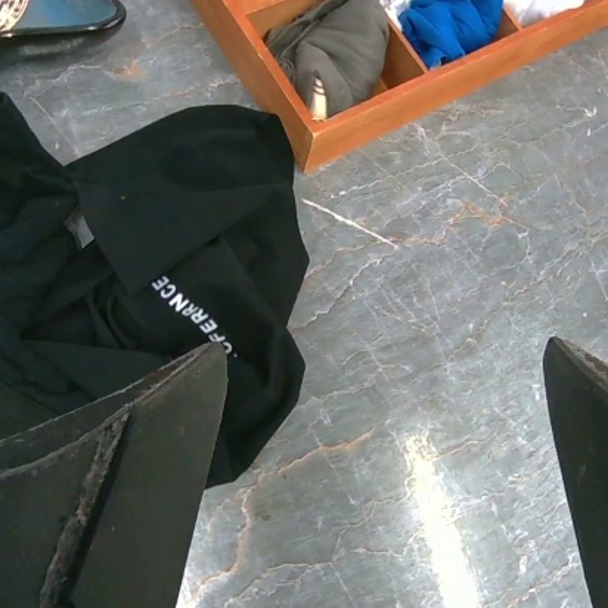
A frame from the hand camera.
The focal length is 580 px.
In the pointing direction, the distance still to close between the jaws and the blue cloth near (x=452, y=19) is 11.3 inches.
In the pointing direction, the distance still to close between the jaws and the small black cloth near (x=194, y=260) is 4.8 inches.
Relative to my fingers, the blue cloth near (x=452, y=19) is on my right.
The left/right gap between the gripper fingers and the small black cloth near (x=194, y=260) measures 4.0 inches to the left.
